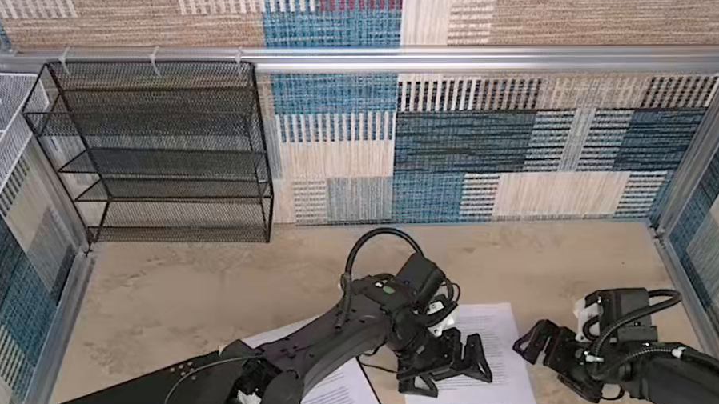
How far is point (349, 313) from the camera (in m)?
0.705
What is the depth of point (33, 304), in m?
1.091
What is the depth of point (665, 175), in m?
1.190
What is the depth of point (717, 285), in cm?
111.0
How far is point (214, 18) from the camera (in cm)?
92.9
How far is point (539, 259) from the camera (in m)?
1.188
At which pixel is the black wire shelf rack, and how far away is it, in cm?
(146, 151), 112.3 cm
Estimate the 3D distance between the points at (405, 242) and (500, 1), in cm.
38.8
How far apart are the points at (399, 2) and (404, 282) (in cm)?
43.4
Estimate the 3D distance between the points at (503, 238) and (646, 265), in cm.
27.4
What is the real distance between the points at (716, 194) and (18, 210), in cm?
123.5
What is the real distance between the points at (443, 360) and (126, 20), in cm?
69.8
